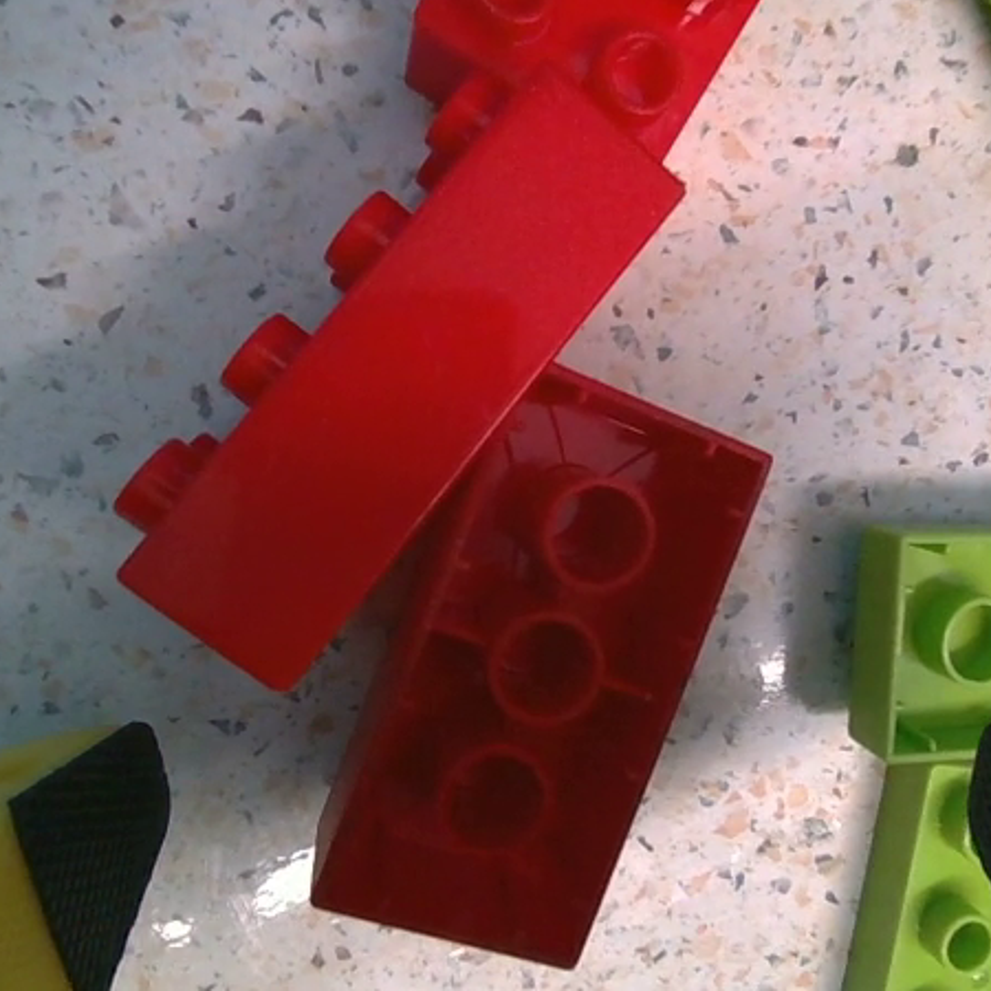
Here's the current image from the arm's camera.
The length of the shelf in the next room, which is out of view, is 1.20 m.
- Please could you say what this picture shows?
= It shows a close-up view of red and light green toy building bricks on a speckled surface, with parts of a gripper at the edges.
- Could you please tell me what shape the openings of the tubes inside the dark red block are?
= They are round.
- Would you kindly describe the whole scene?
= Several red toy building bricks lie in a loose pile on a pale, speckled surface, with one leaning across another. Light green bricks sit at the right edge of the view. Black-tipped parts, probably the gripper's fingers, show at the left and right edges.
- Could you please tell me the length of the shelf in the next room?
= It is 1.20 m.
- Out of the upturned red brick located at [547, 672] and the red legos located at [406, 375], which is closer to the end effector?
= upturned red brick
